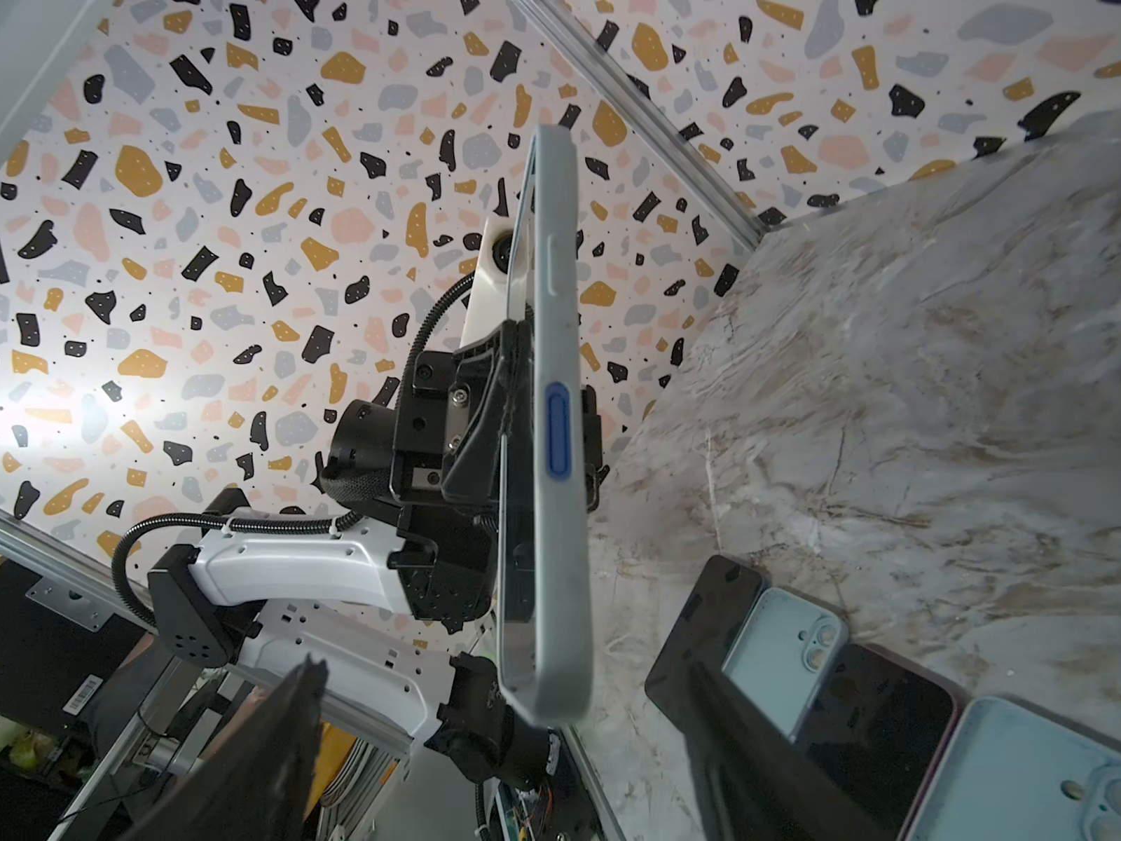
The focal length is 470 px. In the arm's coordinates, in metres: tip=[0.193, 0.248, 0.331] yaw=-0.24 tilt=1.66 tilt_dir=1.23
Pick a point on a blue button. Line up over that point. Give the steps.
Blue button: at (557, 395)
Where the gripper would land: (518, 699)
Error right in the picture ≈ 0.045 m
Error up in the picture ≈ 0.026 m
Picture right, in the arm's axes = (cos(yaw), sin(yaw)) = (cos(-0.24), sin(-0.24)) = (0.971, -0.238)
Picture up, in the arm's axes = (-sin(yaw), cos(yaw)) = (0.238, 0.971)
Move = error right × picture right + error up × picture up = 0.045 × (0.971, -0.238) + 0.026 × (0.238, 0.971) = (0.050, 0.015) m
Goal = tip + move = (0.193, 0.248) + (0.050, 0.015) = (0.243, 0.263) m
Distance to move = √(0.050² + 0.015²) = 0.052 m
Lined up already (within 0.02 m)? 0.052 ≥ 0.02, so no
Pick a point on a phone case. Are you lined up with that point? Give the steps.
Phone case: at (790, 640)
Where the gripper would land: (518, 699)
Error right in the picture ≈ -0.002 m
Error up in the picture ≈ 0.223 m
Picture right, in the arm's axes = (cos(yaw), sin(yaw)) = (cos(-0.24), sin(-0.24)) = (0.971, -0.238)
Picture up, in the arm's axes = (-sin(yaw), cos(yaw)) = (0.238, 0.971)
Move = error right × picture right + error up × picture up = -0.002 × (0.971, -0.238) + 0.223 × (0.238, 0.971) = (0.051, 0.217) m
Goal = tip + move = (0.193, 0.248) + (0.051, 0.217) = (0.244, 0.465) m
Distance to move = √(0.051² + 0.217²) = 0.223 m
Lined up (within 0.02 m)? 0.223 ≥ 0.02, so no
